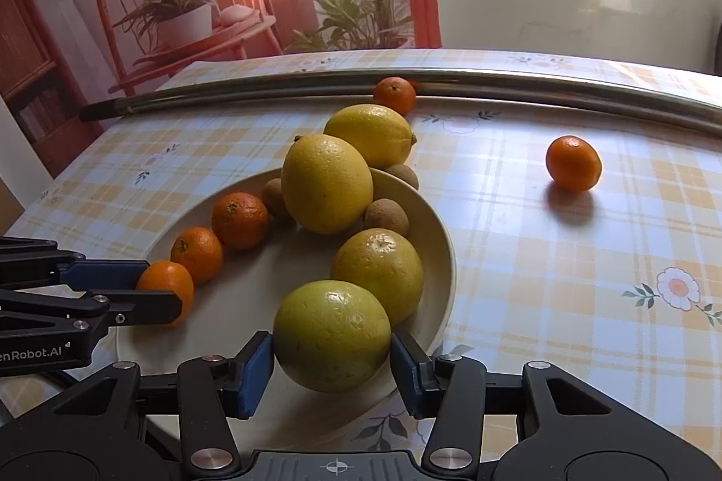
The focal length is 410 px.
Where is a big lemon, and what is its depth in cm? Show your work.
Location: (379, 133)
Edges: (342, 109), (407, 157)
Size in pixels = √((407 - 342)² + (157 - 109)²) = 81 px
True size ≈ 5.6 cm
Distance from the camera = focal length × true size / size in pixels = 410 × 5.6 / 81 = 28.3 cm
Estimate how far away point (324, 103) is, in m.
0.405
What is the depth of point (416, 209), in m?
0.232
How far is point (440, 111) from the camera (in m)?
0.346
